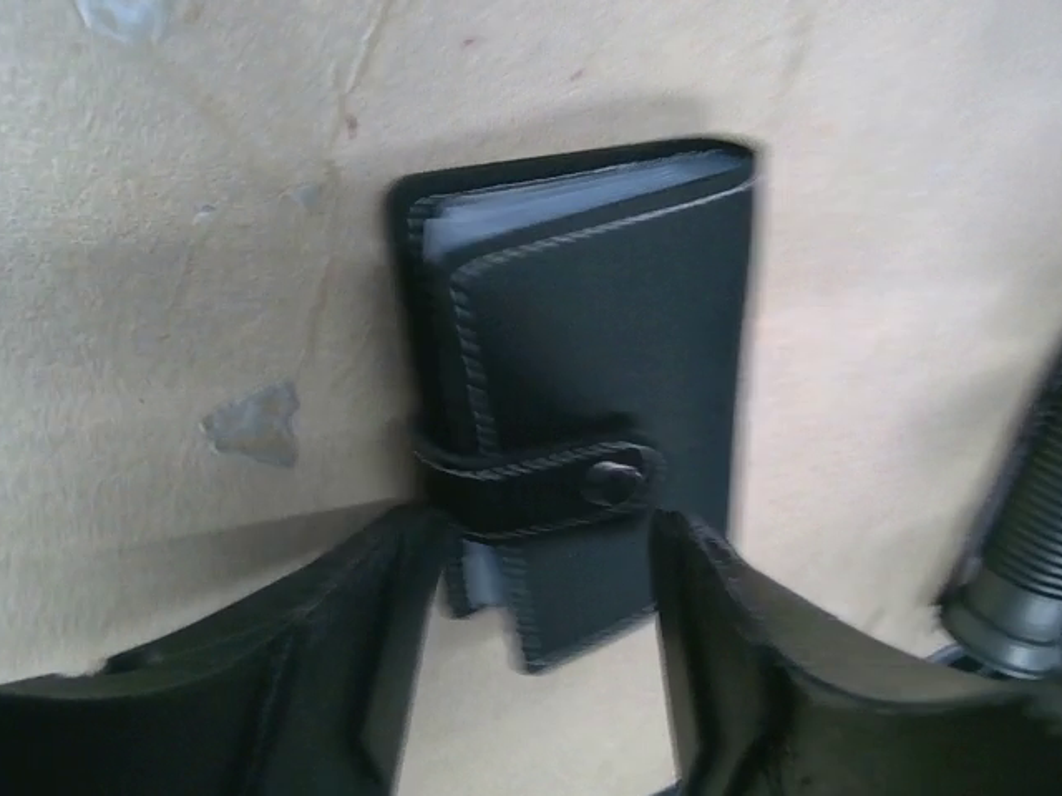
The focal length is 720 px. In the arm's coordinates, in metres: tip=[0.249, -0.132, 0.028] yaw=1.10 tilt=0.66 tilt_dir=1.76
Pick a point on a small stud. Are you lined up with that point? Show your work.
Small stud: pixel (613, 481)
Spot straight below the gripper: (542, 519)
Error right in the picture ≈ 0.012 m
Error up in the picture ≈ 0.009 m
Picture right, in the arm's axes = (cos(yaw), sin(yaw)) = (cos(1.10), sin(1.10)) = (0.454, 0.891)
Picture up, in the arm's axes = (-sin(yaw), cos(yaw)) = (-0.891, 0.454)
Move = error right × picture right + error up × picture up = 0.012 × (0.454, 0.891) + 0.009 × (-0.891, 0.454) = (-0.003, 0.015) m
Target = tip + move = (0.249, -0.132) + (-0.003, 0.015) = (0.246, -0.117) m
Distance to move = √((-0.003)² + 0.015²) = 0.015 m
Lined up (within 0.02 m)? 0.015 < 0.02, so yes
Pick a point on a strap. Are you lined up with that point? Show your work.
Strap: pixel (521, 493)
Spot straight below the gripper: (542, 519)
Error right in the picture ≈ -0.008 m
Error up in the picture ≈ 0.013 m
Picture right, in the arm's axes = (cos(yaw), sin(yaw)) = (cos(1.10), sin(1.10)) = (0.454, 0.891)
Picture up, in the arm's axes = (-sin(yaw), cos(yaw)) = (-0.891, 0.454)
Move = error right × picture right + error up × picture up = -0.008 × (0.454, 0.891) + 0.013 × (-0.891, 0.454) = (-0.015, -0.001) m
Target = tip + move = (0.249, -0.132) + (-0.015, -0.001) = (0.234, -0.133) m
Distance to move = √((-0.015)² + (-0.001)²) = 0.015 m
Lined up (within 0.02 m)? 0.015 < 0.02, so yes
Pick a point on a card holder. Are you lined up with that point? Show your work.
Card holder: pixel (596, 332)
Spot straight below the gripper: (542, 519)
Error right in the picture ≈ 0.009 m
Error up in the picture ≈ 0.042 m
Picture right, in the arm's axes = (cos(yaw), sin(yaw)) = (cos(1.10), sin(1.10)) = (0.454, 0.891)
Picture up, in the arm's axes = (-sin(yaw), cos(yaw)) = (-0.891, 0.454)
Move = error right × picture right + error up × picture up = 0.009 × (0.454, 0.891) + 0.042 × (-0.891, 0.454) = (-0.033, 0.027) m
Target = tip + move = (0.249, -0.132) + (-0.033, 0.027) = (0.216, -0.105) m
Distance to move = √((-0.033)² + 0.027²) = 0.043 m
Lined up (within 0.02 m)? 0.043 ≥ 0.02, so no
